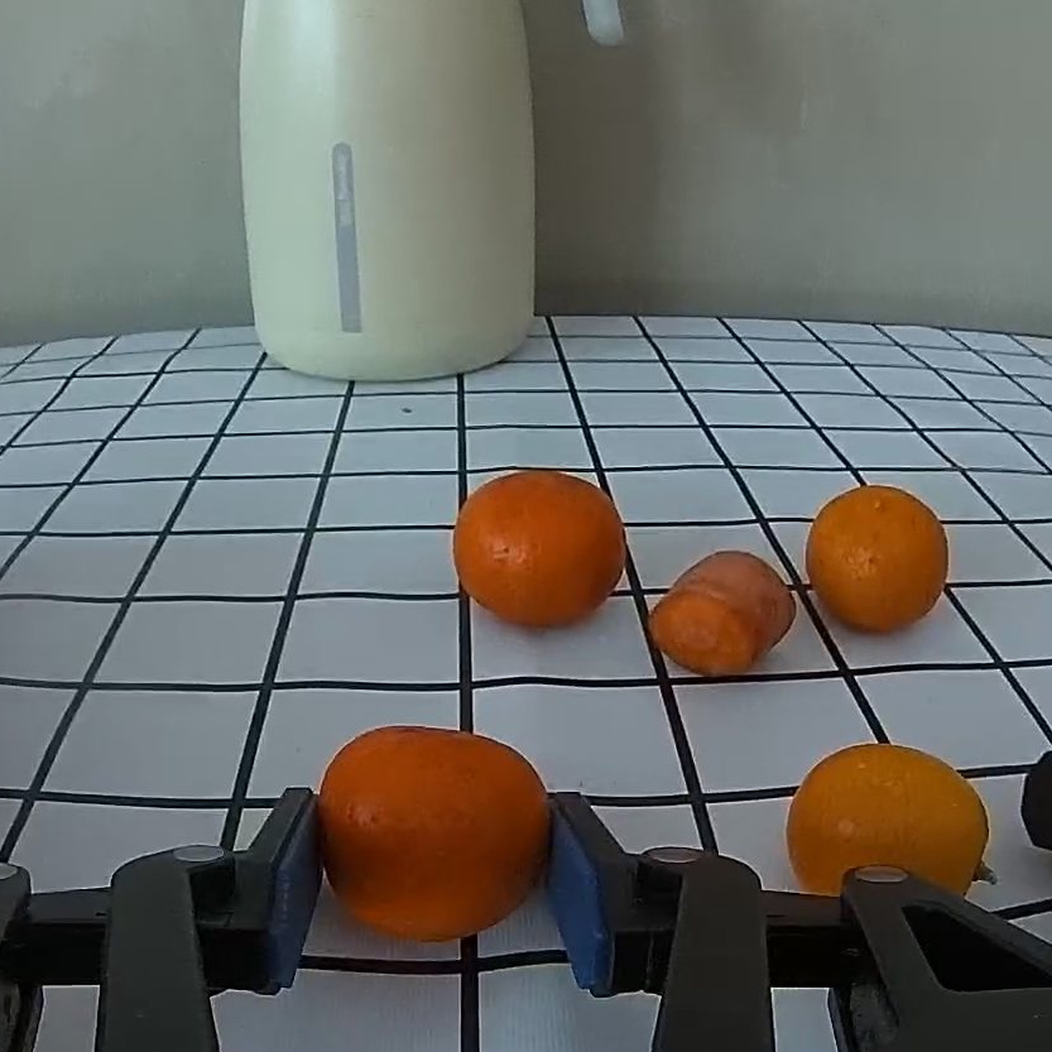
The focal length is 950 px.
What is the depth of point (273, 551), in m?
0.277
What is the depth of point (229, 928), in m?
0.098
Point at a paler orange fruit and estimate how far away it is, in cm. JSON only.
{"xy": [432, 822], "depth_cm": 13.1}
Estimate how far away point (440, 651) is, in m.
0.233
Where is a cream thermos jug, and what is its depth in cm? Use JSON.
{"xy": [383, 42], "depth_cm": 32.9}
